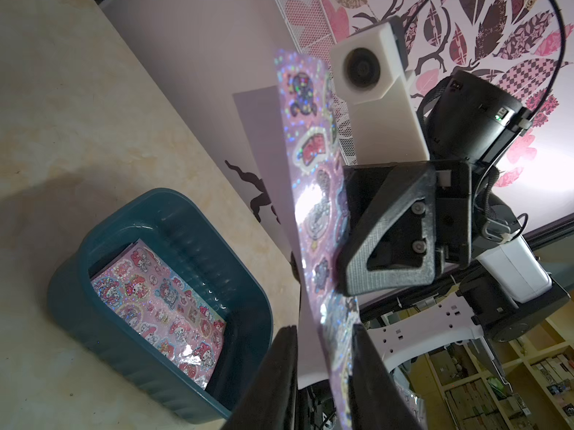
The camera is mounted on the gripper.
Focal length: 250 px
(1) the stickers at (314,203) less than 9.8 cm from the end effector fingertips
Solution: Yes
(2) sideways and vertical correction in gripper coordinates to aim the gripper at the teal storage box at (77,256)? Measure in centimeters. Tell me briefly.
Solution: You'd move 18.3 cm to the left and 3.1 cm down.
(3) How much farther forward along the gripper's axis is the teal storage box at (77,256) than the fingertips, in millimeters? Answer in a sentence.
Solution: The remaining forward travel before the fingers are even with the teal storage box at (77,256) is 87 mm.
